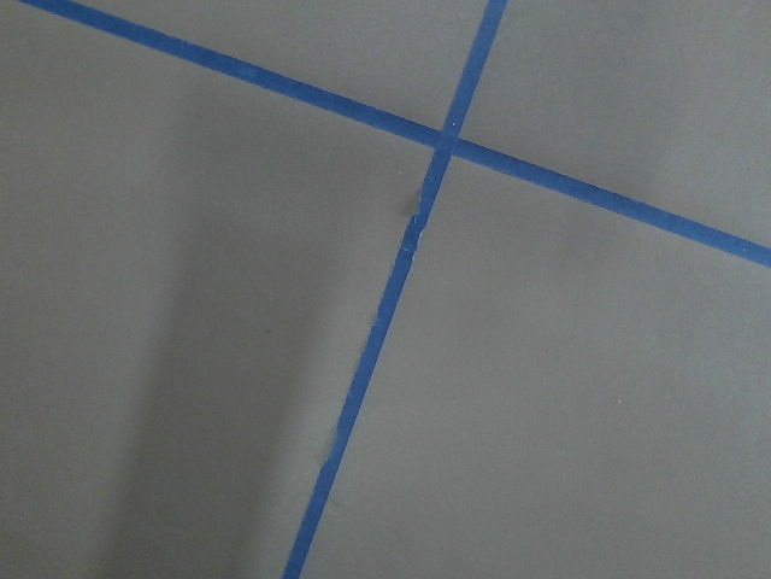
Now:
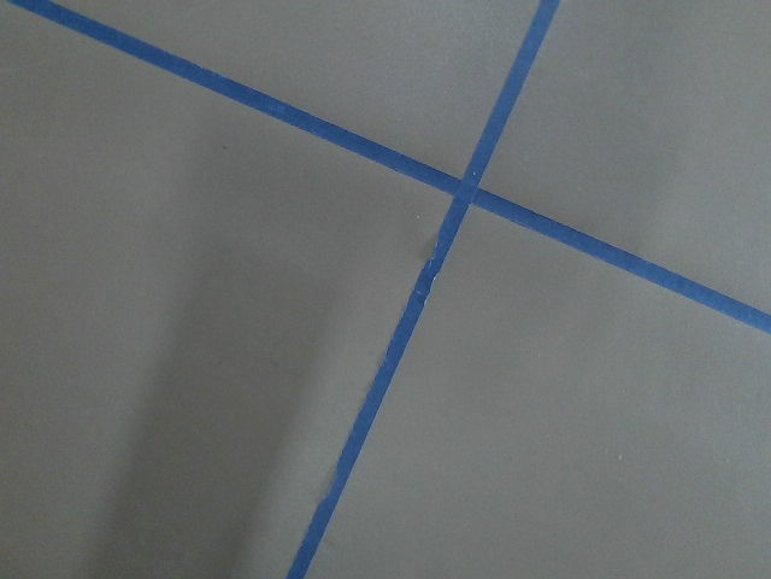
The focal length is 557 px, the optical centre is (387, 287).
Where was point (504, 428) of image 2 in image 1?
[501, 380]
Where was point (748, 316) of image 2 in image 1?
[743, 250]
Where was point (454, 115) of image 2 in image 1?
[430, 65]
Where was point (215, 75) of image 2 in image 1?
[184, 43]
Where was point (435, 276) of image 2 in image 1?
[421, 232]
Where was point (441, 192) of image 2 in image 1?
[421, 145]
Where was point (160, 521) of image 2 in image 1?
[169, 492]
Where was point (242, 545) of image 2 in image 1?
[250, 511]
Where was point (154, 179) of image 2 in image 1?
[133, 154]
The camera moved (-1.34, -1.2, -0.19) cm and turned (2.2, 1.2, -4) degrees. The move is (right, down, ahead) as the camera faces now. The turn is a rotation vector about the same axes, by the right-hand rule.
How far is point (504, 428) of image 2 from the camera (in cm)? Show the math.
Same point in image 1: (501, 380)
Lens distortion: small
Corrected for the turn = (501, 380) rotated by (-2.2, -1.2, 4) degrees = (482, 409)
Shift in x = 482 - 504 = -22 px
Pixels from centre = 482 - 387 = 95 px
Depth = (focal length * move right - pixels from centre * move ahead) / shift = (557 * (-1.34) - 95 * (-0.19)) / (-22) = (-746.38 - (-18.05)) / (-22) = -728.33 / (-22) = 33.1 cm
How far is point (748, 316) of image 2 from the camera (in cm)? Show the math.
Same point in image 1: (743, 250)
Lens distortion: small
Corrected for the turn = (743, 250) rotated by (-2.2, -1.2, 4) degrees = (727, 296)
Shift in x = 727 - 748 = -21 px
Pixels from centre = 727 - 387 = 340 px
Depth = (focal length * move right - pixels from centre * move ahead) / shift = (557 * (-1.34) - 340 * (-0.19)) / (-21) = (-746.38 - (-64.6)) / (-21) = -681.78 / (-21) = 32.5 cm
